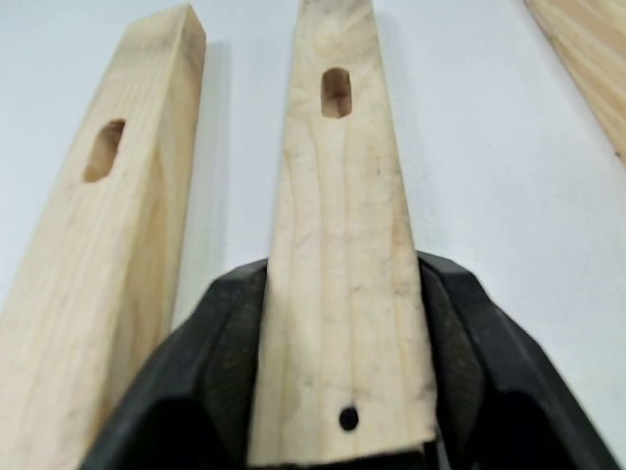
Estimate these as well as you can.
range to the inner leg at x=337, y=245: 0.083 m
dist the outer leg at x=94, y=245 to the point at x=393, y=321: 0.088 m
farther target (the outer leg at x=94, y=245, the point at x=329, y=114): The point at x=329, y=114
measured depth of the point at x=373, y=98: 0.104 m
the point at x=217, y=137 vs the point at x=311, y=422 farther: The point at x=217, y=137
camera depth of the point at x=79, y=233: 0.090 m
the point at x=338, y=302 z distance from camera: 0.076 m
